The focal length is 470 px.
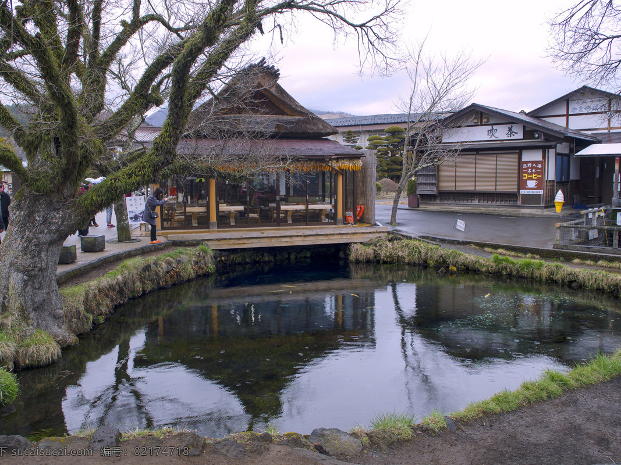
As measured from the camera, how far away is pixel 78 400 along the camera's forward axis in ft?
20.0

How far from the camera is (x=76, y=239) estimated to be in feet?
47.2

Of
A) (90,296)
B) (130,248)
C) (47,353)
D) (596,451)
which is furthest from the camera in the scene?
(130,248)

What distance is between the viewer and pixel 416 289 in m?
12.2

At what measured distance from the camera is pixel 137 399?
6.14 m

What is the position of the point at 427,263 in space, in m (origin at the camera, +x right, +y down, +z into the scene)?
(3.62, 0.94, 14.42)

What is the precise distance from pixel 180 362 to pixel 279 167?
771cm

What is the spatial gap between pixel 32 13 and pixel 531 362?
361 inches

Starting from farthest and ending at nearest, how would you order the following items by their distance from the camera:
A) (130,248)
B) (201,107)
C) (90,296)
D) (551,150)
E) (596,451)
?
(551,150)
(201,107)
(130,248)
(90,296)
(596,451)

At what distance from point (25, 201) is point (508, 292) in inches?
408

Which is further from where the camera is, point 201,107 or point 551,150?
point 551,150

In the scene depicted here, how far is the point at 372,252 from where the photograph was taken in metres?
15.4

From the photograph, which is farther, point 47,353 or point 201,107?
point 201,107

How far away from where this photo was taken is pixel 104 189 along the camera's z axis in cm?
752

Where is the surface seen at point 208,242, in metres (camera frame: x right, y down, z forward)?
(-3.10, 0.29, 14.15)

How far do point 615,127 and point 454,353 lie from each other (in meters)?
19.9

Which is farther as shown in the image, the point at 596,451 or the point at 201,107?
the point at 201,107

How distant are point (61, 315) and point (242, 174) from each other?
517 cm

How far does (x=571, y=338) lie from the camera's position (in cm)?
824

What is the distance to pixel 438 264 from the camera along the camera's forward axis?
46.4 feet

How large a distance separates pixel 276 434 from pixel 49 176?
208 inches

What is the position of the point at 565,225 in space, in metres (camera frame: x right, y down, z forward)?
(6.92, -0.20, 12.69)

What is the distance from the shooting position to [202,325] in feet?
30.7
